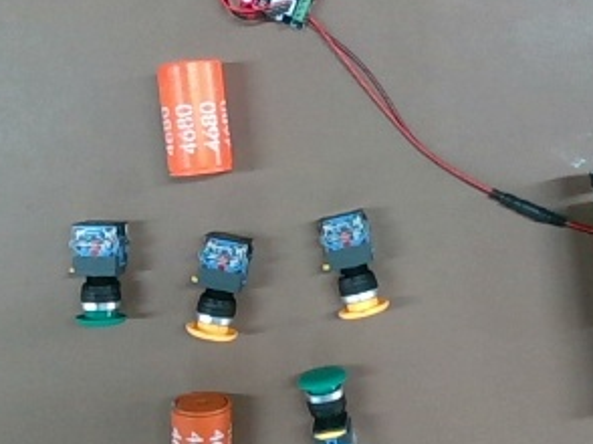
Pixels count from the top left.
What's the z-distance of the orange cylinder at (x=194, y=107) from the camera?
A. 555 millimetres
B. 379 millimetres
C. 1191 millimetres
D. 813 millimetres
A
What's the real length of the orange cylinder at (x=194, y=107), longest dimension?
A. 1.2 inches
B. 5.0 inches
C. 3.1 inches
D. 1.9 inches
C
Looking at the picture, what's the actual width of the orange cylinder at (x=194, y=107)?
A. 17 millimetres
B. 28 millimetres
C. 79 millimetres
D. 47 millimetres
D
